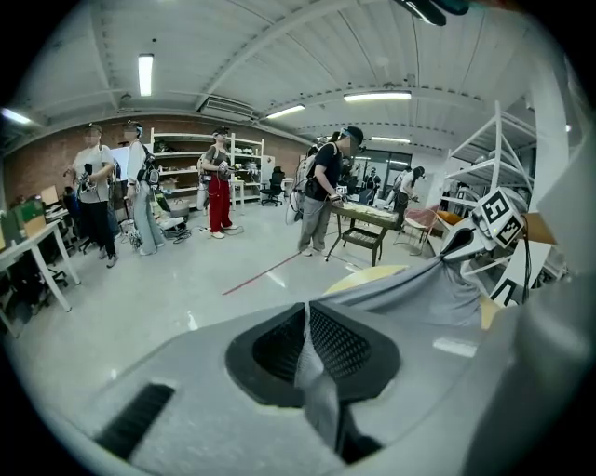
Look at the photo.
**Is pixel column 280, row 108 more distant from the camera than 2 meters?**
yes

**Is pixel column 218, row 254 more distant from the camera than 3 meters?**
no

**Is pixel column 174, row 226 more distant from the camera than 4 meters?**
no

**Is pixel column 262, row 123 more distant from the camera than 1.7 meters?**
yes

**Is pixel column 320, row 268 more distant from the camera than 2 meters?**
no

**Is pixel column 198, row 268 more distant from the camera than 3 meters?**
no

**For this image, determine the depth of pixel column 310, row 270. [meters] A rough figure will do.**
1.5 meters

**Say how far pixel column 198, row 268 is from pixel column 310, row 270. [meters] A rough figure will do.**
1.2 meters

